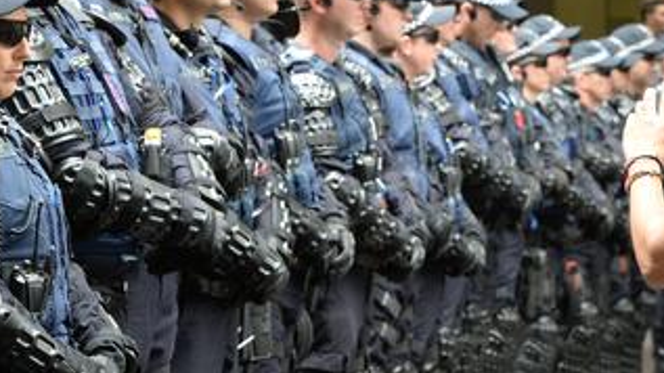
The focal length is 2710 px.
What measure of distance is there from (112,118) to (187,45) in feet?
3.98

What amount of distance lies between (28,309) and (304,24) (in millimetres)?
3873

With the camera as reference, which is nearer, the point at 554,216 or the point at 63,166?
the point at 63,166

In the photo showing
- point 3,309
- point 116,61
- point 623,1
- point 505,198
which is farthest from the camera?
point 623,1

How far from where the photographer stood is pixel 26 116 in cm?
713

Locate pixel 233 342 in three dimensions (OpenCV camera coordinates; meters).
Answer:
(-0.30, 0.48, 8.28)

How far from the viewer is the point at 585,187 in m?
13.7

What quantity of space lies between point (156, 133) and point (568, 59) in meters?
7.43

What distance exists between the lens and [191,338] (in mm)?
8110

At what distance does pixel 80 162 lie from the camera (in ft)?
23.1

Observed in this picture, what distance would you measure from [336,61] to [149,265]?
2596 millimetres

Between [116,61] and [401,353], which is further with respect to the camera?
[401,353]

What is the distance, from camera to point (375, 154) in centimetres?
1012

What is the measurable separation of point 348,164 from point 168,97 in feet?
6.65

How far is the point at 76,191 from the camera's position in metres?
7.01

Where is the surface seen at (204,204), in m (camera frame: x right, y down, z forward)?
(-0.35, 0.05, 7.54)

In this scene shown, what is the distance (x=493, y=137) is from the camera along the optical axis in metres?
12.3

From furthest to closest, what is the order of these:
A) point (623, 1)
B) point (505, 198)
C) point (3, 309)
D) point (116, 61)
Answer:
point (623, 1) > point (505, 198) > point (116, 61) > point (3, 309)

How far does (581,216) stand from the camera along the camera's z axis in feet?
44.8

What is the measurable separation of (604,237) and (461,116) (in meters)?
2.55

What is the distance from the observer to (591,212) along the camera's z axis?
1372 centimetres

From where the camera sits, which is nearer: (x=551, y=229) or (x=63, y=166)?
(x=63, y=166)

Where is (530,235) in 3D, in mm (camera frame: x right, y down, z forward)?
(971, 240, 13218)
